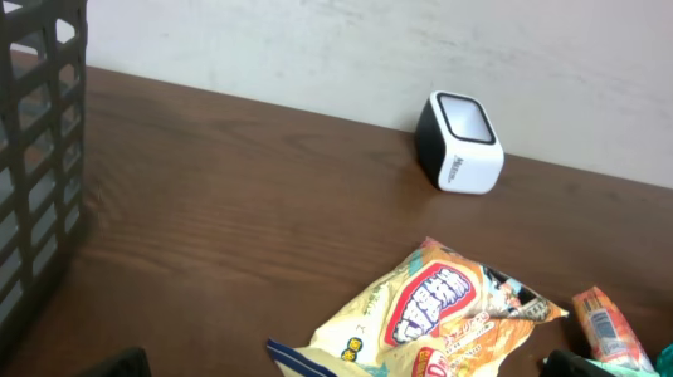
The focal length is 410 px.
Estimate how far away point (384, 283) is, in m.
0.302
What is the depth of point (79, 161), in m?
0.245
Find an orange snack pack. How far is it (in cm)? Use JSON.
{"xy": [614, 343], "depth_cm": 31.5}
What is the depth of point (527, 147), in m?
0.673
